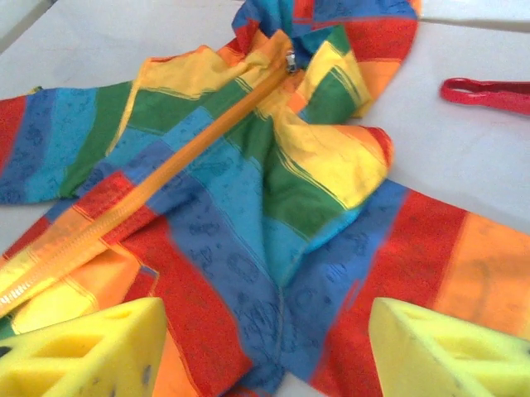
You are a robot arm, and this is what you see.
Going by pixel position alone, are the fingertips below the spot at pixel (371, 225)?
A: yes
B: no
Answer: A
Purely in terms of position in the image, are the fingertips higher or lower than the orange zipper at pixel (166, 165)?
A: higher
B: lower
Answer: B
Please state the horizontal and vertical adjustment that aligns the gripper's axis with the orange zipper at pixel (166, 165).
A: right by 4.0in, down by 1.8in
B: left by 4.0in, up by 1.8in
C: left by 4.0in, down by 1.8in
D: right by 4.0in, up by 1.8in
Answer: C
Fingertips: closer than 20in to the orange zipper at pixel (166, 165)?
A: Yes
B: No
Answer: A
